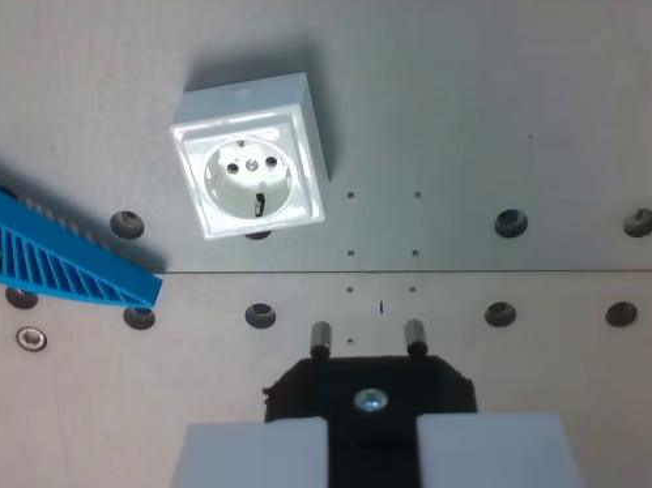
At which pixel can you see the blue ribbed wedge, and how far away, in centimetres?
(45,251), 41.3 cm

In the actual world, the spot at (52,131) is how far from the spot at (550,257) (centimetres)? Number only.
27.8

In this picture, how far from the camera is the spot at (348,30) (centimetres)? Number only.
38.2

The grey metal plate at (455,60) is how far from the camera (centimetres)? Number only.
38.8

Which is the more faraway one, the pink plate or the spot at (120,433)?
No pink plate visible

